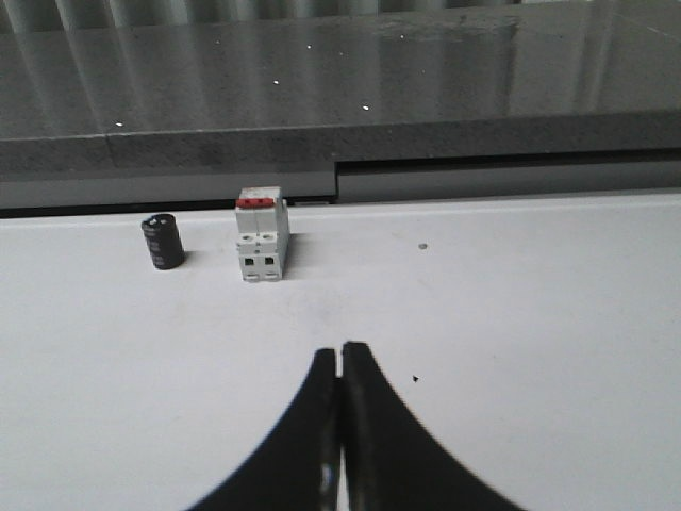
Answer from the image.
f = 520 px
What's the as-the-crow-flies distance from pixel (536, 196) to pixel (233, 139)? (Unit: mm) 328mm
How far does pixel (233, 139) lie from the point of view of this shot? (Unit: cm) 52.8cm
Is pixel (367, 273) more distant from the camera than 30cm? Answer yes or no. yes
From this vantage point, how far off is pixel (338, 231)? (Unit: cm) 53.4cm
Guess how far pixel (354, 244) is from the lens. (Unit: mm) 514mm
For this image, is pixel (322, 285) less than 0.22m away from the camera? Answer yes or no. no
